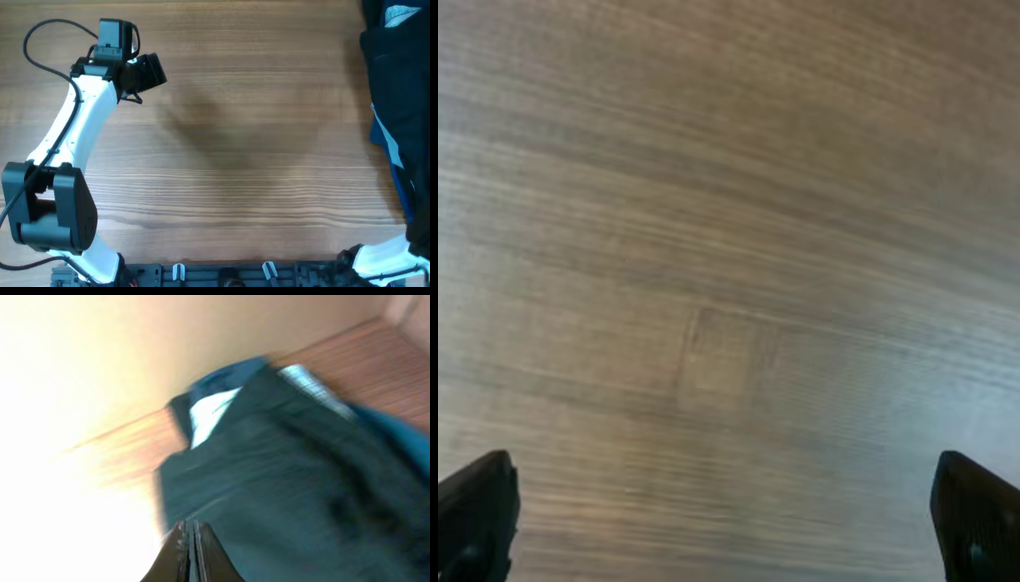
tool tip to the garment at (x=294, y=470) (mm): 206
